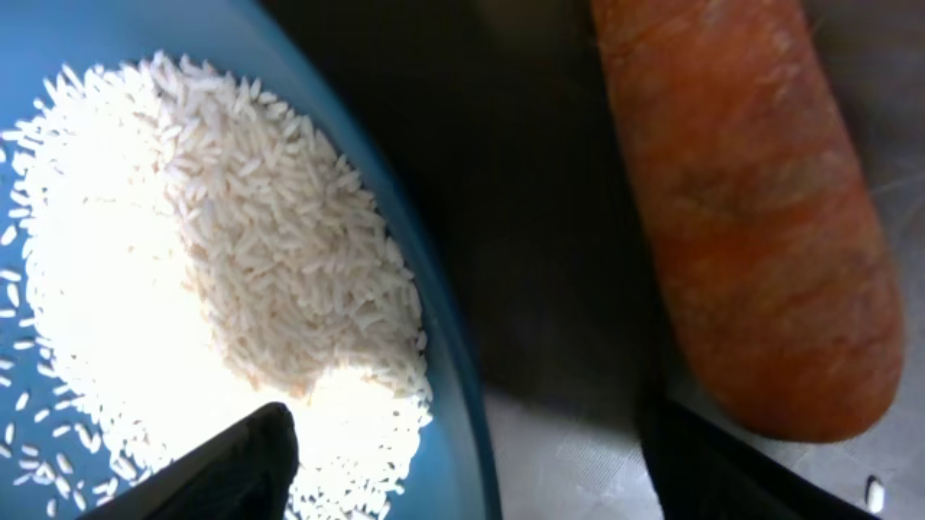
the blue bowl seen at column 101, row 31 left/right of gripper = Left.
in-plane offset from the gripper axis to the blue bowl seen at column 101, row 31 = 7.7 centimetres left, 7.3 centimetres up.
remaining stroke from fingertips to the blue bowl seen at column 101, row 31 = 3.9 centimetres.
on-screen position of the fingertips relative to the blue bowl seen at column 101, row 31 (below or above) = Below.
